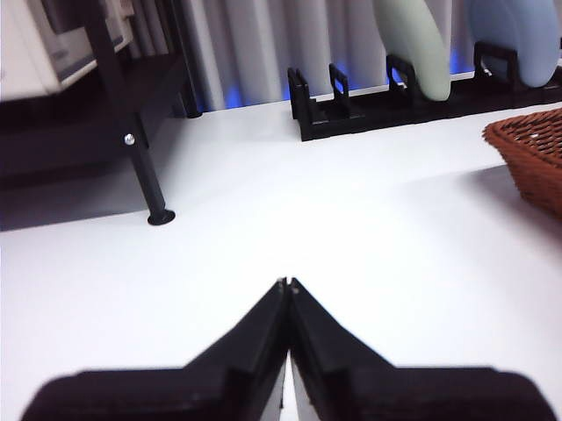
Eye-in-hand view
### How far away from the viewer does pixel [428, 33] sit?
49.7 cm

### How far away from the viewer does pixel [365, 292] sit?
29.6 cm

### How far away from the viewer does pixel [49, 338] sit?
29.2 cm

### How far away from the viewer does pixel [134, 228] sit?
41.5 cm

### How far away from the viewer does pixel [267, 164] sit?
51.9 cm

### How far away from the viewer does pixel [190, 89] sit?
73.3 cm

